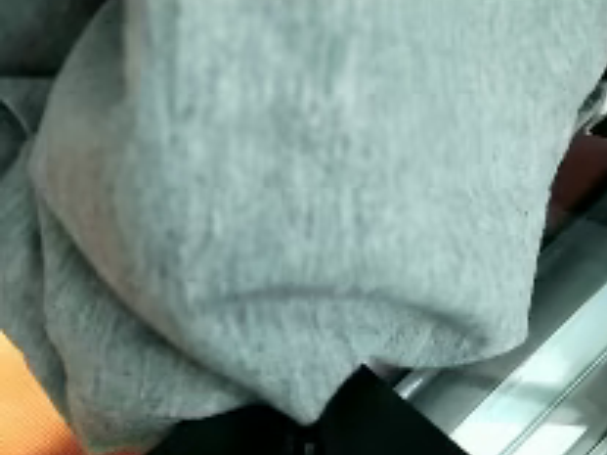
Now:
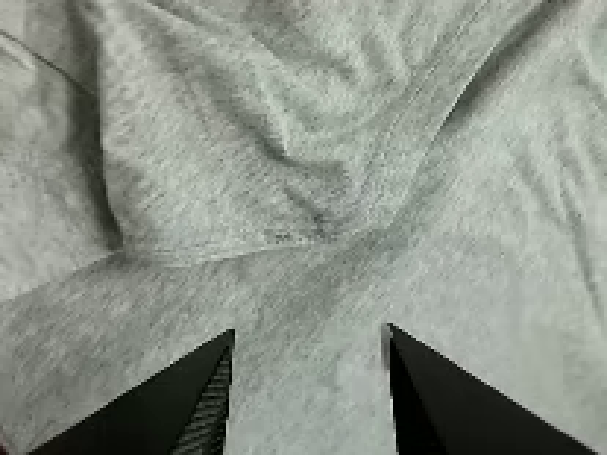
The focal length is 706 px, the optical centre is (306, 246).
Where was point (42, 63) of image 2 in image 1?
out of view
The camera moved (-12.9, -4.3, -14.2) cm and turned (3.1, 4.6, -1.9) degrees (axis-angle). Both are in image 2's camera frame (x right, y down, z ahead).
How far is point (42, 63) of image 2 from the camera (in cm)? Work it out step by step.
Same point in image 1: out of view, so can't triangulate
Depth by eye ≈ 20.9 cm
